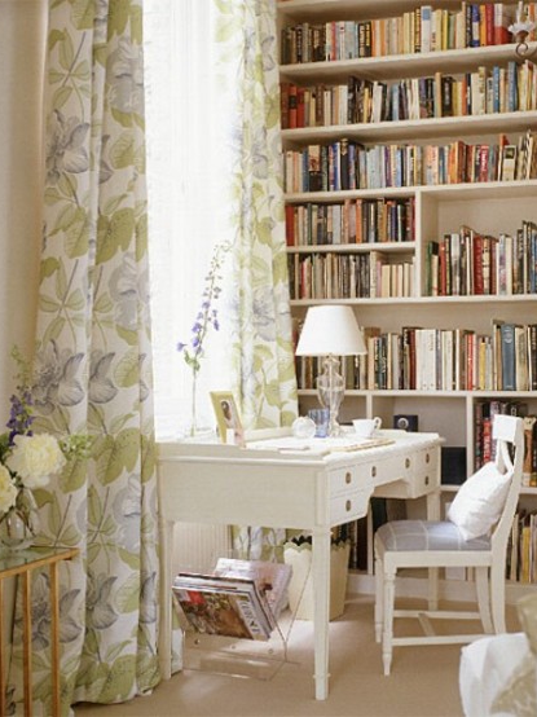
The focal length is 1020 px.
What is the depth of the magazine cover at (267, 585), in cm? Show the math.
Edges: (219, 558), (285, 609)
Actual size ≈ 29.3 cm
Apparent size = √((285 - 219)² + (609 - 558)²) = 83 px
Depth = focal length · actual size / apparent size = 1020 · 29.3 / 83 = 360.1 cm
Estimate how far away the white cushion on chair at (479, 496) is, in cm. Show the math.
Edges: (498, 466), (460, 533)
Actual size ≈ 26.8 cm
Apparent size = √((498 - 460)² + (533 - 466)²) = 77 px
Depth = focal length · actual size / apparent size = 1020 · 26.8 / 77 = 355.0 cm
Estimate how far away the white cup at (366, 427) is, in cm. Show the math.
Edges: (352, 424), (381, 424)
Actual size ≈ 11.9 cm
Apparent size = 381 - 352 = 29 px
Depth = focal length · actual size / apparent size = 1020 · 11.9 / 29 = 418.6 cm
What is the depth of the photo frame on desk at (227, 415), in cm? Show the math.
Edges: (223, 391), (234, 444)
Actual size ≈ 19.1 cm
Apparent size = √((234 - 223)² + (444 - 391)²) = 54 px
Depth = focal length · actual size / apparent size = 1020 · 19.1 / 54 = 360.8 cm
